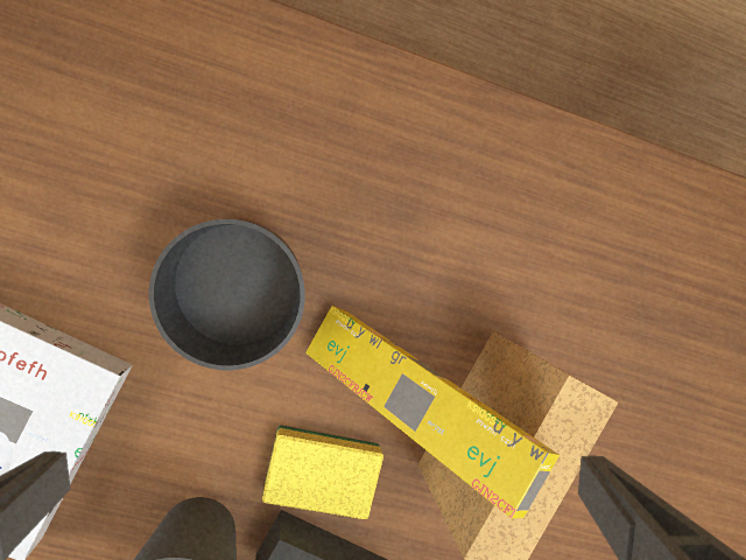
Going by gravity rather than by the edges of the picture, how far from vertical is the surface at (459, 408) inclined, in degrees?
About 41°.

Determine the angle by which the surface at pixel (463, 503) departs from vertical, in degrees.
About 0°.

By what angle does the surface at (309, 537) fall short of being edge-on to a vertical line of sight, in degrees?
About 0°.

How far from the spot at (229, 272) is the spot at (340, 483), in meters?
About 0.187 m.

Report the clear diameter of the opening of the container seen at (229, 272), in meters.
About 0.095 m.

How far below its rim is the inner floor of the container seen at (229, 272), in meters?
About 0.061 m.

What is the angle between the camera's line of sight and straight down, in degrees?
About 10°.

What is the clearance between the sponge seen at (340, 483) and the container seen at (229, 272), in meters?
About 0.069 m.

